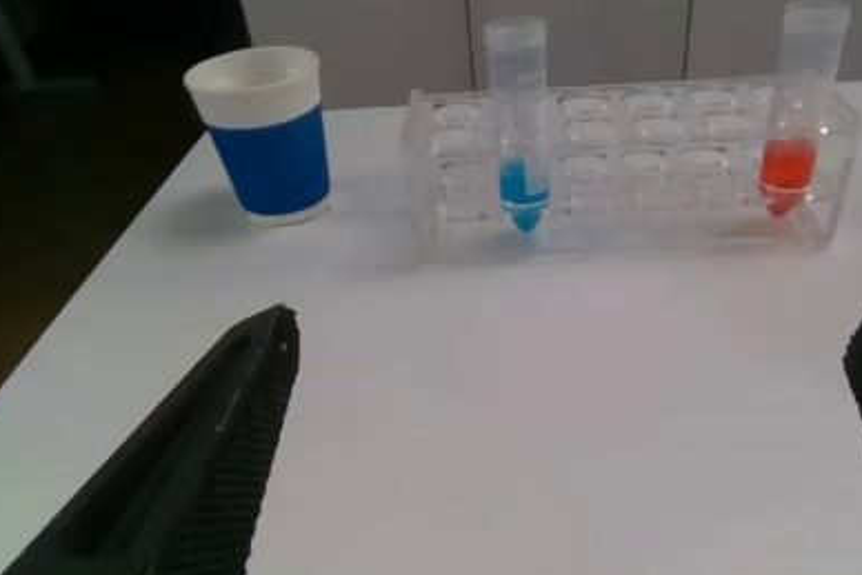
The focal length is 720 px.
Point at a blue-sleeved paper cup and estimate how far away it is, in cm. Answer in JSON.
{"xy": [274, 165], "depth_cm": 43.2}
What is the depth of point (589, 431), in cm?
31.3
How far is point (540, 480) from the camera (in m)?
0.293
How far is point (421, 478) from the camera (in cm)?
29.8
